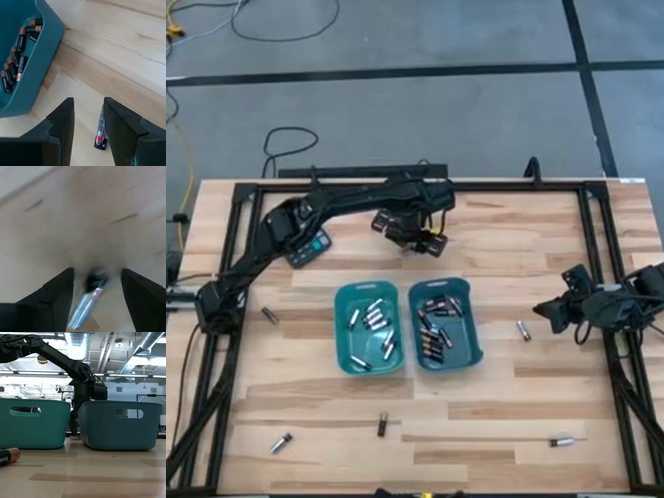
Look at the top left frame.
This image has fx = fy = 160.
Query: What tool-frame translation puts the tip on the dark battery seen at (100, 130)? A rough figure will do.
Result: Right 2 centimetres, down 6 centimetres, forward 5 centimetres
